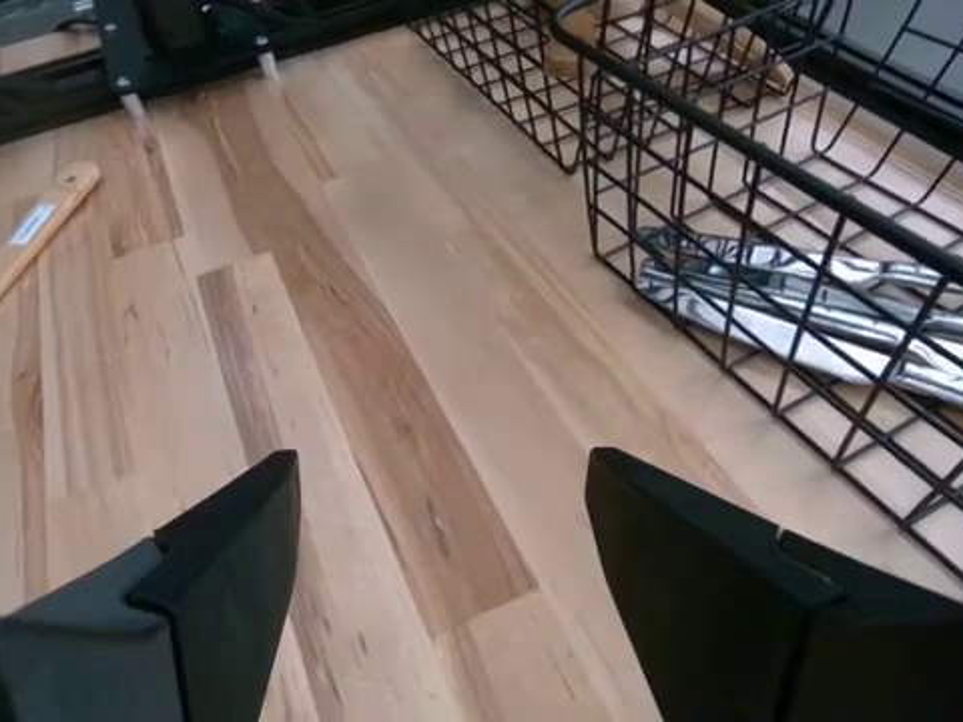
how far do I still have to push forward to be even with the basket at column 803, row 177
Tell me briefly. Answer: About 8.6 centimeters.
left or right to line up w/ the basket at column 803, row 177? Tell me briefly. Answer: Right, I think.
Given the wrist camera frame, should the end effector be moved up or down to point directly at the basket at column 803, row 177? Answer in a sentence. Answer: Head up to aim at the basket at column 803, row 177.
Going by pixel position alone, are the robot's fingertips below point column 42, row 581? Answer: No.
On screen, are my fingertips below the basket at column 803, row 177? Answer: Yes.
